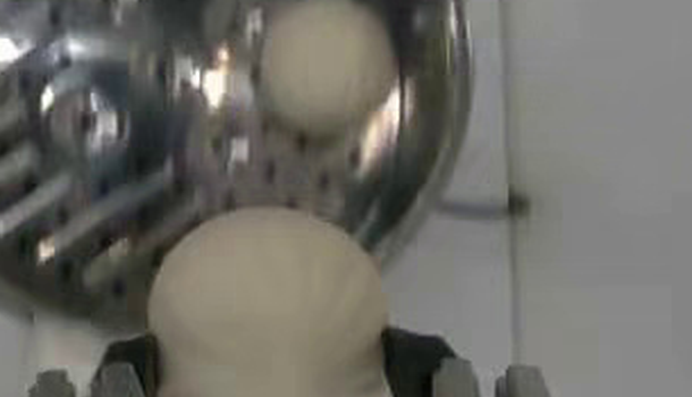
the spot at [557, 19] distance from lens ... 60 centimetres
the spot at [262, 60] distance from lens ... 41 centimetres
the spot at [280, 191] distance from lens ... 42 centimetres
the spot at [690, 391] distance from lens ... 44 centimetres
